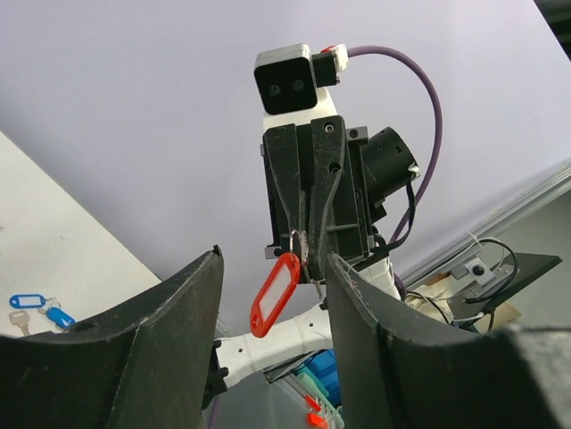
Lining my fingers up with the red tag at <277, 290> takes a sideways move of 0.002 m to the right.
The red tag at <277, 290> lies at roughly 0.168 m from the camera.
